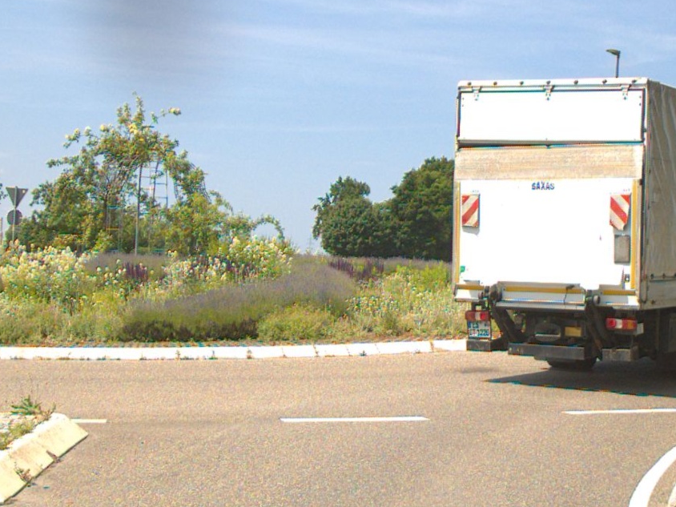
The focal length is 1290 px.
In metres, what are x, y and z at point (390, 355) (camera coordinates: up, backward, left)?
(-1.46, -19.43, -0.79)

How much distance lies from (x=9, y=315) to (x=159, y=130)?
9.02 metres

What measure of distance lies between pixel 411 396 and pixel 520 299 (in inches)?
76.4

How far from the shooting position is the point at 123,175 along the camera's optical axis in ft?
99.1

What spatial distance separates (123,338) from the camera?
1964 centimetres

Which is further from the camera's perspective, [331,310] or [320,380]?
[331,310]

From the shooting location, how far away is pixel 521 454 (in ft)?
34.4

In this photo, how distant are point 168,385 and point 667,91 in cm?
683

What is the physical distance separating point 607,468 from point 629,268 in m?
5.38

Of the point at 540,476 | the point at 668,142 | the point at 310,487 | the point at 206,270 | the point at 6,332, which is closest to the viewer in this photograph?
the point at 310,487

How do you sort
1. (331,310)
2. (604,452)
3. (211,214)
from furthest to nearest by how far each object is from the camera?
(211,214) → (331,310) → (604,452)

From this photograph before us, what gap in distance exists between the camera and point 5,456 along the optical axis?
8844mm

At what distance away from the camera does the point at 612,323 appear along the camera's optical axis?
15.0 m

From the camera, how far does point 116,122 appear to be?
28901 millimetres

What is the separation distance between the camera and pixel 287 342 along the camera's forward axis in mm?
19703

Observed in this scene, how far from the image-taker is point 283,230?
28552 millimetres

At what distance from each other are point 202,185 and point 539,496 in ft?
70.1

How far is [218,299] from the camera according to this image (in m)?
20.6

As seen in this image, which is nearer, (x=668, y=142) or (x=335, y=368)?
(x=668, y=142)

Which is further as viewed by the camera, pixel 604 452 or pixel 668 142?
pixel 668 142

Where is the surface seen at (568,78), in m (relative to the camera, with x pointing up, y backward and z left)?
(1.97, -15.23, -2.72)

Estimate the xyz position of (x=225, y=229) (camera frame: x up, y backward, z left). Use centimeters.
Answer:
(50, -2849, 247)

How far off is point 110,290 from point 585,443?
42.9ft
